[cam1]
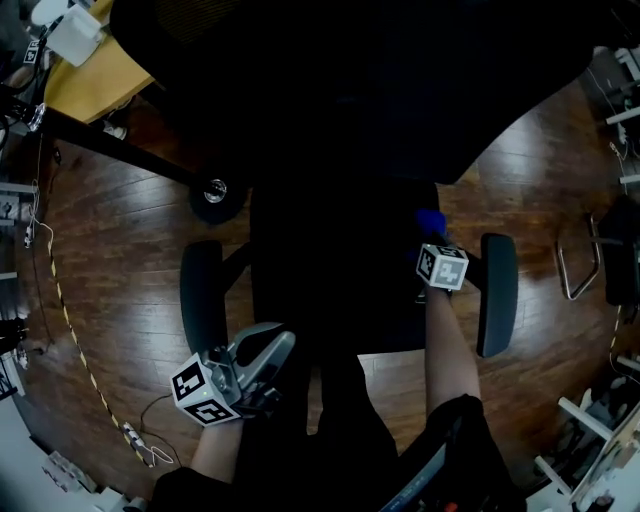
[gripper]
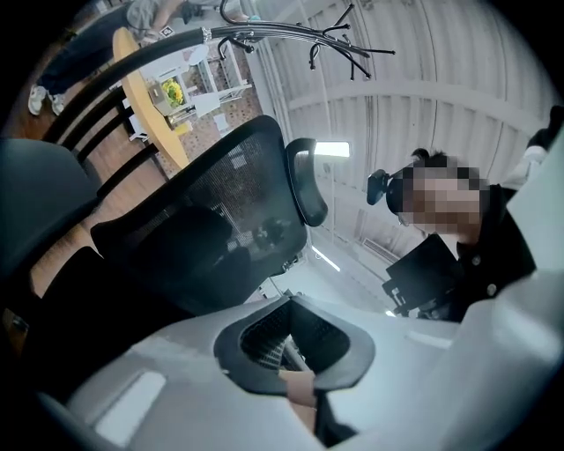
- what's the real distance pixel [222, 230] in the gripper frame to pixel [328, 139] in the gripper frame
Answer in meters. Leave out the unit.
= 2.10
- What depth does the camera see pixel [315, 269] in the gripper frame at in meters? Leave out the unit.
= 3.93
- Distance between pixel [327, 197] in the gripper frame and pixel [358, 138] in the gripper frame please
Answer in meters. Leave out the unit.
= 1.21
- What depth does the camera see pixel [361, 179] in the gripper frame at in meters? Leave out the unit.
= 1.81
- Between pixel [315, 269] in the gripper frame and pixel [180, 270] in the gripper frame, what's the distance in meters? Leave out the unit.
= 4.06
